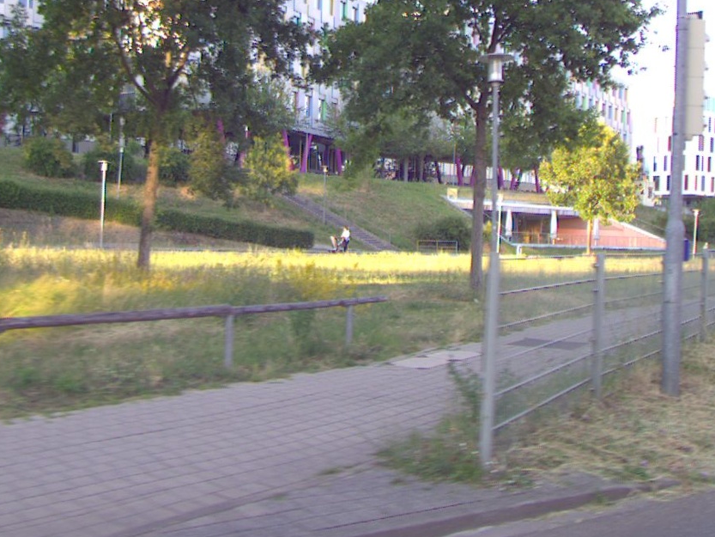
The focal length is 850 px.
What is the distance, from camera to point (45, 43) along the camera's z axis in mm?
16795

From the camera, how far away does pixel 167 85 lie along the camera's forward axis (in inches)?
782

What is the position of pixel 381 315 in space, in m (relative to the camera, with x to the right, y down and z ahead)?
(0.36, 0.71, 13.38)

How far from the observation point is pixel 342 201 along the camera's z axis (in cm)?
6807

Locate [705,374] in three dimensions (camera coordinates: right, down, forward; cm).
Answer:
(357, 104, 911)

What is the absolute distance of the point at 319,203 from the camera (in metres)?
66.4

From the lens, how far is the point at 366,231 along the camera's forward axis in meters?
63.8

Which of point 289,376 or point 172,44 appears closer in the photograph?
point 289,376

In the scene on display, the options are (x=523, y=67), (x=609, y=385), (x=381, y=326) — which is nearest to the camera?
(x=609, y=385)

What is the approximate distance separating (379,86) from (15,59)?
23.7 feet

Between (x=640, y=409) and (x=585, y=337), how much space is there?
27.7 inches

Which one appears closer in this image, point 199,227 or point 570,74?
point 570,74

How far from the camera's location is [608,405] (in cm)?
713

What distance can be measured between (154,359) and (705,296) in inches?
330

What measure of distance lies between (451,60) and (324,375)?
11.3m

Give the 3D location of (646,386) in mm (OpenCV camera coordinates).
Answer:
(2634, 1032, 8064)

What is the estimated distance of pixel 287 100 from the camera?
76176mm

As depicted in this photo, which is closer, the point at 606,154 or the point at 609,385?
the point at 609,385

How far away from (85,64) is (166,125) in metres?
2.28

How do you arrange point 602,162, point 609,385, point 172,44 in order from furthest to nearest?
point 602,162
point 172,44
point 609,385

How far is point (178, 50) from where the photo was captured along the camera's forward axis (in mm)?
19011

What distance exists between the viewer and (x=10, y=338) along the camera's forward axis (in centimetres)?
764

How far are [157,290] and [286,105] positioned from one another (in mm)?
62232
